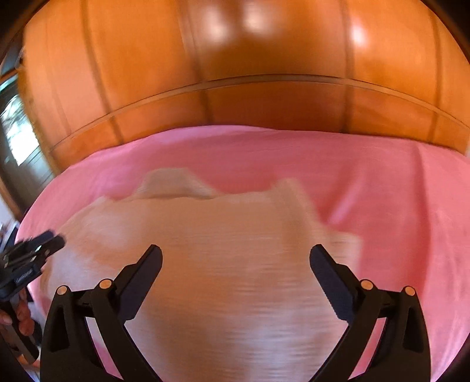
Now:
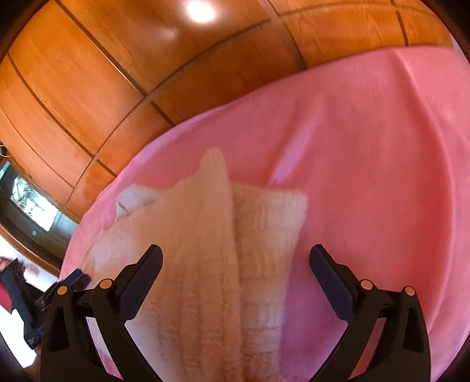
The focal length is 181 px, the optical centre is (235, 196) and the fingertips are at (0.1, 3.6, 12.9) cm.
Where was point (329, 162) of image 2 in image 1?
[365, 220]
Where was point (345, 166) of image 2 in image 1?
[374, 227]
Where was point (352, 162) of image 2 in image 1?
[379, 225]
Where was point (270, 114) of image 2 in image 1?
[322, 163]
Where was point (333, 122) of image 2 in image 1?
[370, 191]
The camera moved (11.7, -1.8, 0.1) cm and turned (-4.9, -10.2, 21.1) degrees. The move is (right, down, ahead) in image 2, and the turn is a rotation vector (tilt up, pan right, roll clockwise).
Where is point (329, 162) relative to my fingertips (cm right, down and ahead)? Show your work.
Match in image 1: (365, 220)
Lens distortion: too large to triangulate
Estimated depth ≈ 17.8 cm
Right of the camera ≈ 10.3 cm
Down from the camera ≈ -3.8 cm
Offset = (right, down, depth) - fingertips = (10.3, -3.8, 17.8) - (0.1, 3.6, 12.9) = (10.2, -7.4, 4.9) cm
Between the fingers? no
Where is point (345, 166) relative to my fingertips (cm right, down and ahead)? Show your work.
Match in image 1: (374, 227)
Lens distortion: too large to triangulate
Estimated depth ≈ 16.4 cm
Right of the camera ≈ 11.5 cm
Down from the camera ≈ -3.2 cm
Offset = (right, down, depth) - fingertips = (11.5, -3.2, 16.4) - (0.1, 3.6, 12.9) = (11.4, -6.8, 3.5) cm
Between the fingers? no
